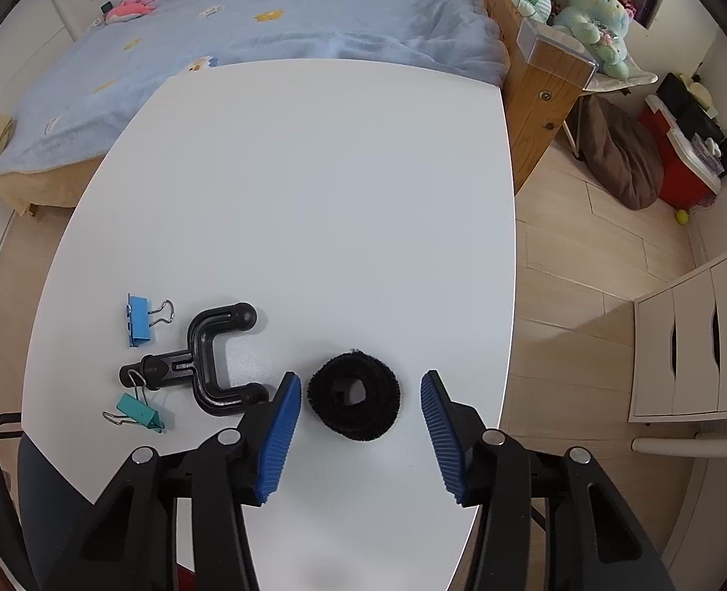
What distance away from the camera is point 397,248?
0.150 meters

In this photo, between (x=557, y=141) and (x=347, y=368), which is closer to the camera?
(x=347, y=368)

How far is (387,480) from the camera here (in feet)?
0.384

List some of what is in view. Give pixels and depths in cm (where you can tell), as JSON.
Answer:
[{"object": "teal binder clip", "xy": [139, 413], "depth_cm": 11.3}, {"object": "black fuzzy ring", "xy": [354, 397]}, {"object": "wooden bedpost", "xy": [542, 108], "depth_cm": 21.1}, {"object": "blue binder clip", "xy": [140, 320], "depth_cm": 13.3}, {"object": "white table", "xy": [310, 207], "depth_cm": 15.8}]

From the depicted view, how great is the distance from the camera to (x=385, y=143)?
17.2 centimetres

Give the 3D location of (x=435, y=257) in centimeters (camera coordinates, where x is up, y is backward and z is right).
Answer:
(1.9, -14.8, 3.6)

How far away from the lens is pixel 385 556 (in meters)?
0.104

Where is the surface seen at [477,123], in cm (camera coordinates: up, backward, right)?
(12.2, -18.0, 8.1)

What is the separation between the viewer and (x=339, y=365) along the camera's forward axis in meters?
0.118

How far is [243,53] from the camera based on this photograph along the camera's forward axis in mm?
296

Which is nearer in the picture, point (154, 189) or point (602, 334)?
point (154, 189)

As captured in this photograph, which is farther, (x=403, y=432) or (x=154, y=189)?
(x=154, y=189)

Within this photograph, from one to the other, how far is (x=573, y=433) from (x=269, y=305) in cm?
75.4

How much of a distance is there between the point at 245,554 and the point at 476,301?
0.137 meters

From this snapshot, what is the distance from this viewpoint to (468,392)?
0.129 meters

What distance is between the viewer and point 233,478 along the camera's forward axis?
0.061m

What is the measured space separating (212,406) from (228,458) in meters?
0.058

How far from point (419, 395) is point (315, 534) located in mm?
84
